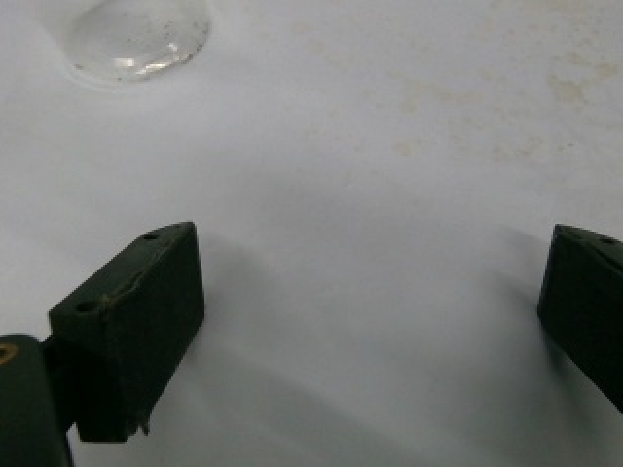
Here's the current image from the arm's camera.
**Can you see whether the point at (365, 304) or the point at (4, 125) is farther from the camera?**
the point at (4, 125)

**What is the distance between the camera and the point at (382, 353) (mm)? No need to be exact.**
approx. 98 mm

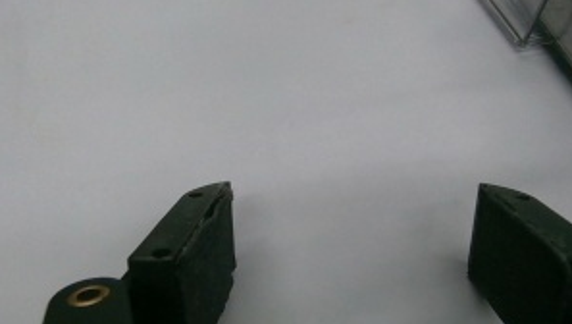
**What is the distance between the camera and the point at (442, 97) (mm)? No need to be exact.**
approx. 136 mm

